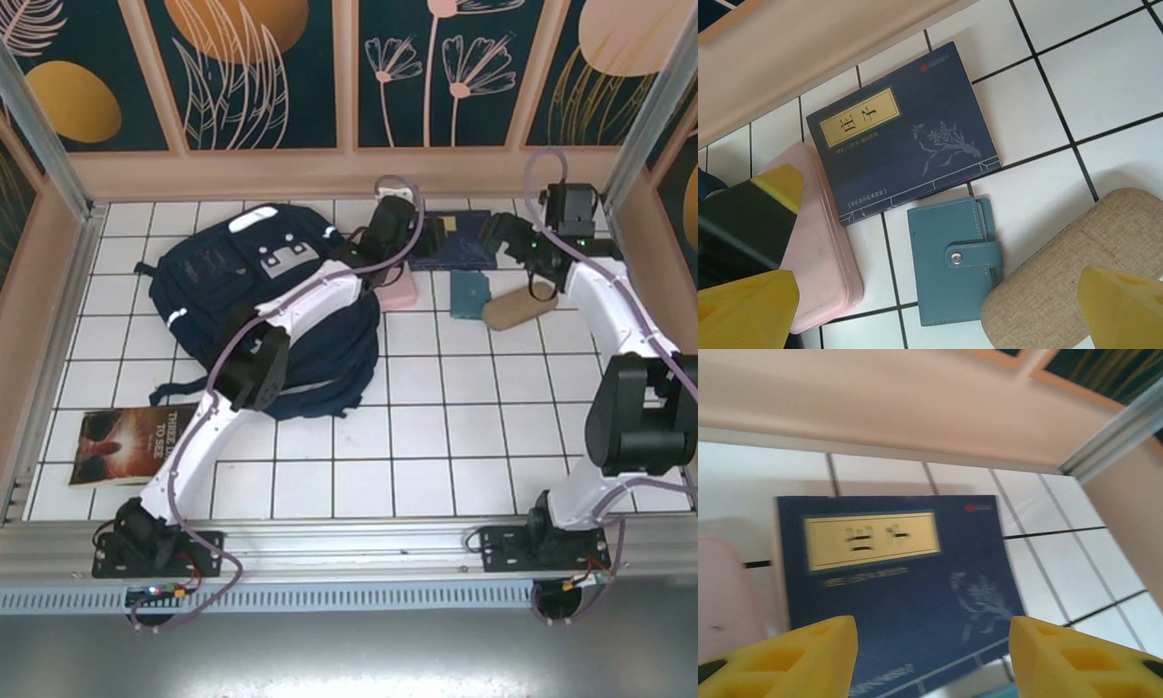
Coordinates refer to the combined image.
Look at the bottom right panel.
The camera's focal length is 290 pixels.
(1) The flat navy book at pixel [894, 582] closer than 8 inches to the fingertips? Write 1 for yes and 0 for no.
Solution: 1
